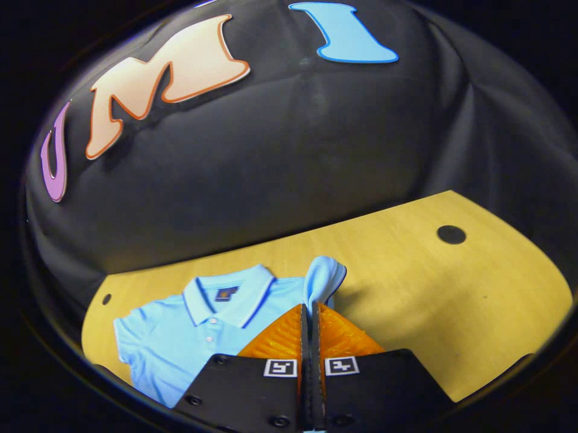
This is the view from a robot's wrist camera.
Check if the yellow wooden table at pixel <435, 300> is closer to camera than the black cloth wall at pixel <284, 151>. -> Yes
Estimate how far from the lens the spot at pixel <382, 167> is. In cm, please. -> 32.3 centimeters
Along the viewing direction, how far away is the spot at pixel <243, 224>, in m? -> 0.345 meters
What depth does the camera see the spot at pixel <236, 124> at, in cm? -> 25.3 centimeters
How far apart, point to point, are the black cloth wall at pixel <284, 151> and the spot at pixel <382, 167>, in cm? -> 18.8 centimeters
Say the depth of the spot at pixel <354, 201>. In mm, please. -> 353 millimeters
